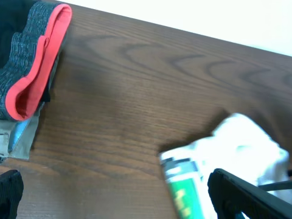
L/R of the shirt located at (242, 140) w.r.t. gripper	Right.
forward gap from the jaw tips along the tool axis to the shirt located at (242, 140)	0.23 m.
